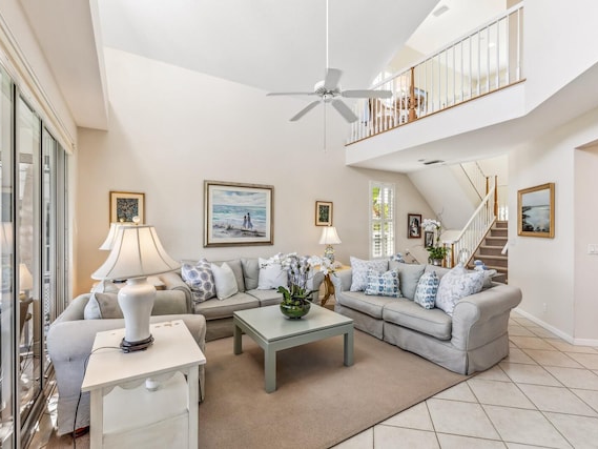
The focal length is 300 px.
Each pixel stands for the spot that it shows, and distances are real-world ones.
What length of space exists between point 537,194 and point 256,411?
4.27 metres

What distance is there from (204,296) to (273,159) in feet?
8.08

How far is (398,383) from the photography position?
8.11 feet

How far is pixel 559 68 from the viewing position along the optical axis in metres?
2.48

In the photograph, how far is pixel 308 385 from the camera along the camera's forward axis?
246cm

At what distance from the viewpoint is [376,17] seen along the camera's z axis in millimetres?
4360

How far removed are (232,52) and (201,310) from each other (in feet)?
11.8

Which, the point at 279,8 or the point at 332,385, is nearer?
the point at 332,385

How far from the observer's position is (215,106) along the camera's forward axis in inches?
175

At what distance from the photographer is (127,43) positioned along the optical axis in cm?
385

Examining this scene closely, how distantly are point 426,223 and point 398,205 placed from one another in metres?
2.65

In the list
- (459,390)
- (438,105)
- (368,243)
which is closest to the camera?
(459,390)

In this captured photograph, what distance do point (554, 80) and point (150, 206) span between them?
15.2 feet

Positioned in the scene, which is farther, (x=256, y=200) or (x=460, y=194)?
(x=460, y=194)

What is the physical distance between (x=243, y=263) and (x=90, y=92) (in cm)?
259

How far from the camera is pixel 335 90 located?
2.71 m

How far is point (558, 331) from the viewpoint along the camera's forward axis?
345 cm

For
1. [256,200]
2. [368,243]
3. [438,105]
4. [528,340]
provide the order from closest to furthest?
[528,340], [438,105], [256,200], [368,243]

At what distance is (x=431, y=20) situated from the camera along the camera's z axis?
20.4 feet

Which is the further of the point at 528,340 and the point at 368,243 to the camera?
the point at 368,243

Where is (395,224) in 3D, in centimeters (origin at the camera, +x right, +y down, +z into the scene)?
(218, 0, 658)

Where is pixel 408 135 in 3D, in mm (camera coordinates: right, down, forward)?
(1625, -1323, 4341)

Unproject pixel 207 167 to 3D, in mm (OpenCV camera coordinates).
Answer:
(-1335, -833, 4400)
